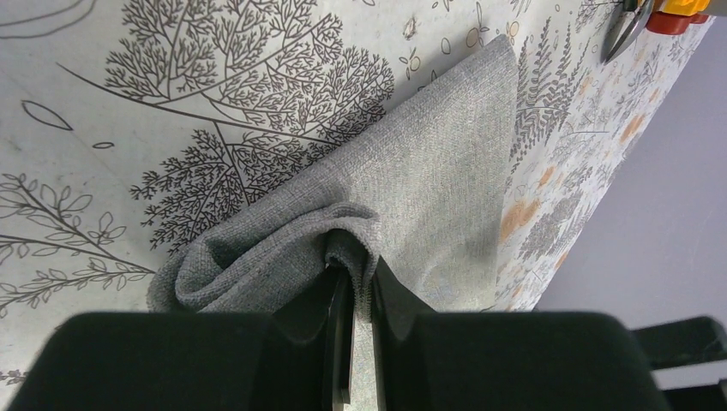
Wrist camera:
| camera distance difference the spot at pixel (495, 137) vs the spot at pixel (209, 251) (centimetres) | 6 |
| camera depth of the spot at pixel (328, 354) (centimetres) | 8 |
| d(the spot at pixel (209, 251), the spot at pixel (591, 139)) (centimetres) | 38 |
